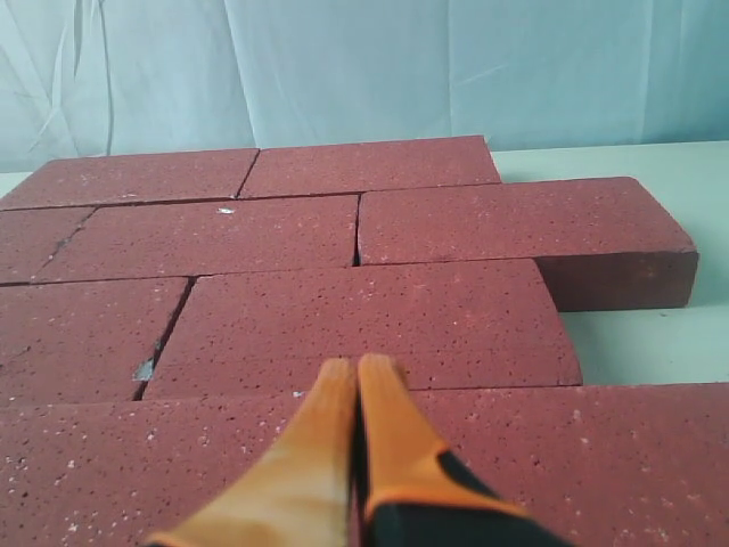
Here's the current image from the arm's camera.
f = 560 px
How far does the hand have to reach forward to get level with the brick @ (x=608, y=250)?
26.6 cm

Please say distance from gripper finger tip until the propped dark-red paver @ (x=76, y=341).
29.6 cm

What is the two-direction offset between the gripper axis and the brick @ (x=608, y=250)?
17.5 cm to the right; 6.6 cm down

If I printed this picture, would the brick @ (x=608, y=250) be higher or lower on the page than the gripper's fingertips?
higher

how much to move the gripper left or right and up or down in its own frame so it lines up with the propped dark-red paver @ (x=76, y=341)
17.6 cm to the left; 10.6 cm down

